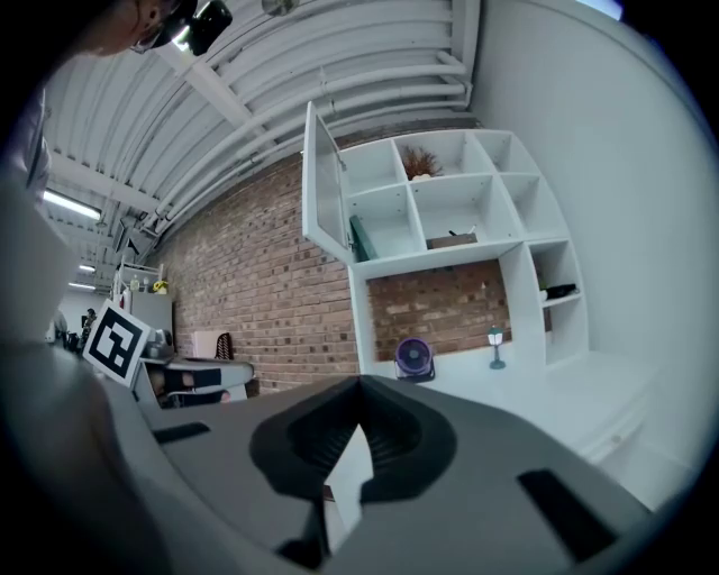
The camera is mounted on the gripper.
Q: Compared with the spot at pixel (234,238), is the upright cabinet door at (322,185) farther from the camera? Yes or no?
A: No.
